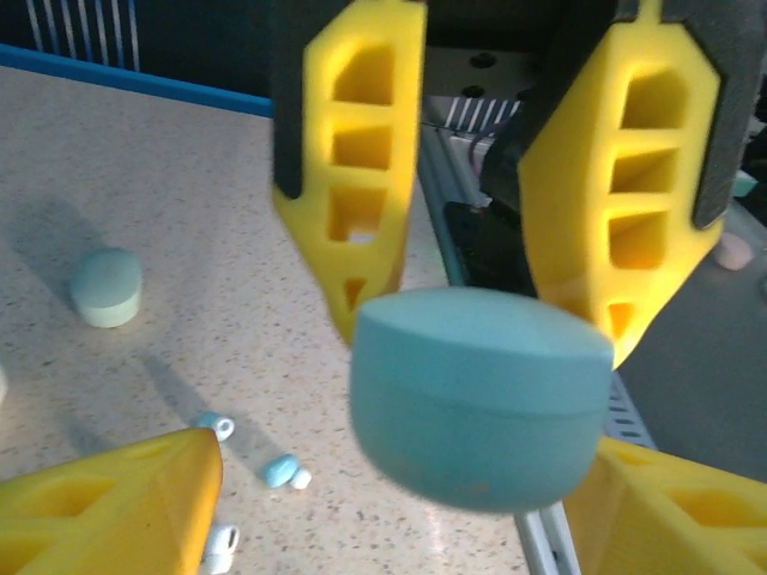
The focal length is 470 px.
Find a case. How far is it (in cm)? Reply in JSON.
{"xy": [479, 401], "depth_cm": 5.5}
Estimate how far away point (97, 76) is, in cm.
57.8
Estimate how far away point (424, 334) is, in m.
0.06
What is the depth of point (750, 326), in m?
0.52
